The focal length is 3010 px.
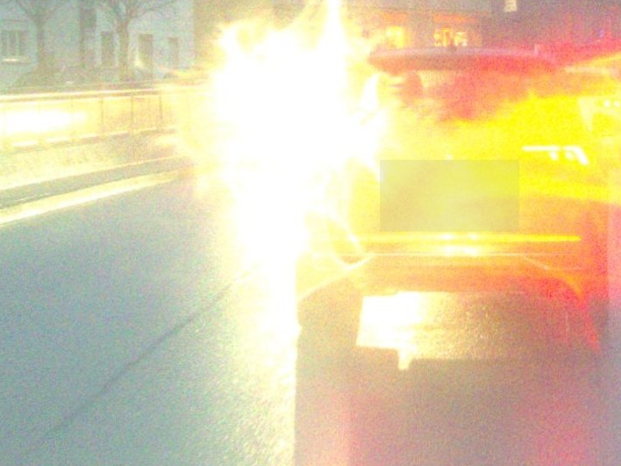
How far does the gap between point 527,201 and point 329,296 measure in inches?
46.6

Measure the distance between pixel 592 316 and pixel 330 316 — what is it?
1.42 m

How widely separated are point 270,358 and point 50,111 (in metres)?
19.9

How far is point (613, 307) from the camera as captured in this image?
16338 millimetres

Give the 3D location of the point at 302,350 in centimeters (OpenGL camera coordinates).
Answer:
(-5, -63, -1619)

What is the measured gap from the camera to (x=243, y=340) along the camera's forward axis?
54.6 ft

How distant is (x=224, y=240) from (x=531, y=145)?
1741 mm

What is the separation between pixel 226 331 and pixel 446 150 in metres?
1.61

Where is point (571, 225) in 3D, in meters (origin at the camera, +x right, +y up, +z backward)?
(1.41, 0.04, -16.23)

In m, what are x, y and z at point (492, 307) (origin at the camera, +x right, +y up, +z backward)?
(0.98, -0.40, -16.21)

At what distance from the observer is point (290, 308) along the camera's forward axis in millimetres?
16317

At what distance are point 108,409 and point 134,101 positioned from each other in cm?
2729

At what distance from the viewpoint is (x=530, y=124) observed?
16.2 m

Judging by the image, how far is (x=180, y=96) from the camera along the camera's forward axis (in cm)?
4429

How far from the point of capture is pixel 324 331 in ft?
53.6

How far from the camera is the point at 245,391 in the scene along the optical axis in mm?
14180

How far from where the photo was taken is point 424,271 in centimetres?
1628

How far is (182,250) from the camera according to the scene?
640 inches
